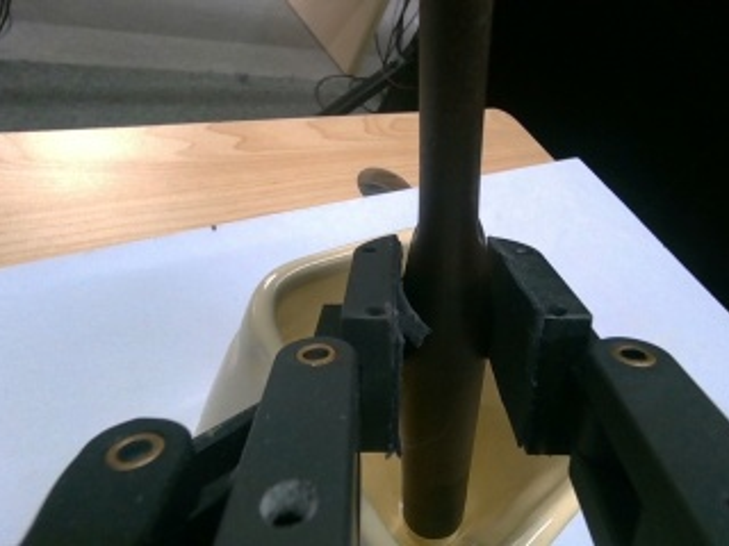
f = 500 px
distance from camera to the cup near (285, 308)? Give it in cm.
11.5 cm
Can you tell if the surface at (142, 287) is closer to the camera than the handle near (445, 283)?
No
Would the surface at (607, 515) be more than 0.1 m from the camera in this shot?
No
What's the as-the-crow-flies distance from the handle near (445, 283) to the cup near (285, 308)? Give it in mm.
40 mm
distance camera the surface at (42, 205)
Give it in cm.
25.4 cm
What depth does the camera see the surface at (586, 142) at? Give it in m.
1.170 m
